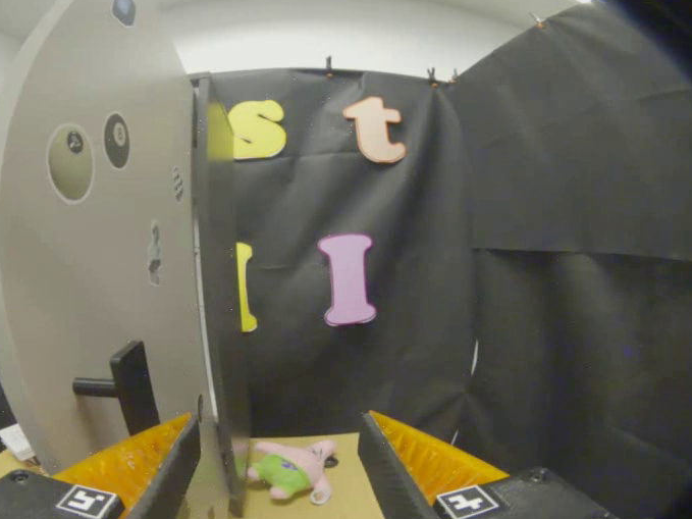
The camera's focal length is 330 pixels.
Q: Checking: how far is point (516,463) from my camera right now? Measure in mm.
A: 725 mm
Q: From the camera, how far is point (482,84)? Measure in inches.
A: 33.0 in
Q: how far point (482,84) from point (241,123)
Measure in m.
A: 0.794 m
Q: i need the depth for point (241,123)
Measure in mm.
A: 896 mm
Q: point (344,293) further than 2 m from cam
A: no
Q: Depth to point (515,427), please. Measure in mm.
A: 774 mm
